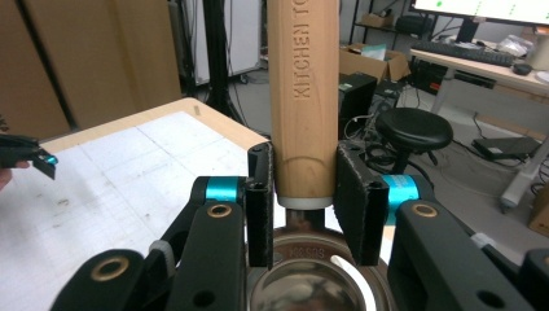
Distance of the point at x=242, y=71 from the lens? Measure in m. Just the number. 2.61
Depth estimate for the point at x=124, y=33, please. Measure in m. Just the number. 1.72
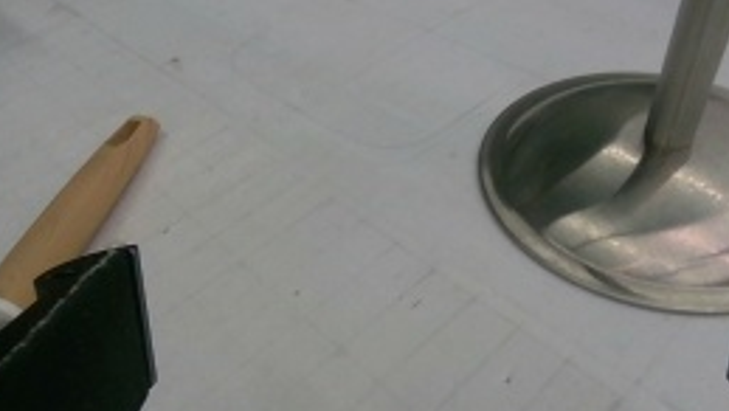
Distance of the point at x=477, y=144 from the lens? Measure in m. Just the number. 0.28
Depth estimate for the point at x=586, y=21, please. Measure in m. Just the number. 0.35
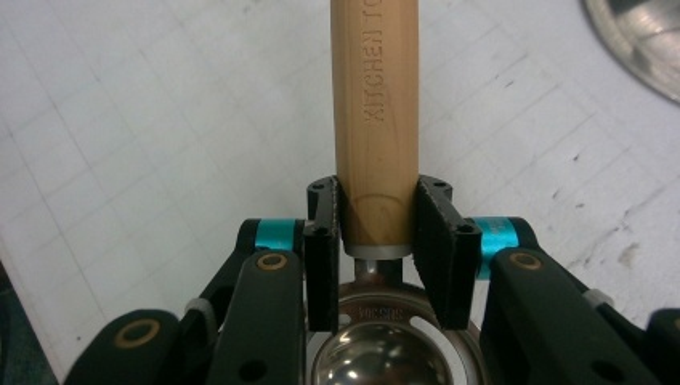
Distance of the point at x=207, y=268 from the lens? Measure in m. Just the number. 0.14
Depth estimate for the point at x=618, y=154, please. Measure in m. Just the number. 0.14
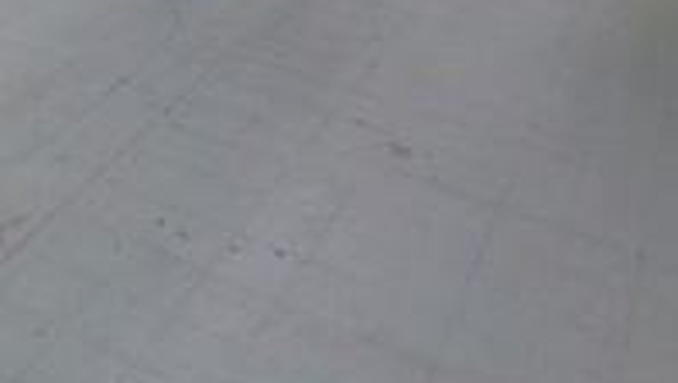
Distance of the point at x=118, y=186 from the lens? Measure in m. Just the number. 0.25
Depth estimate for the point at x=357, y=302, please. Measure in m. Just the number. 0.23
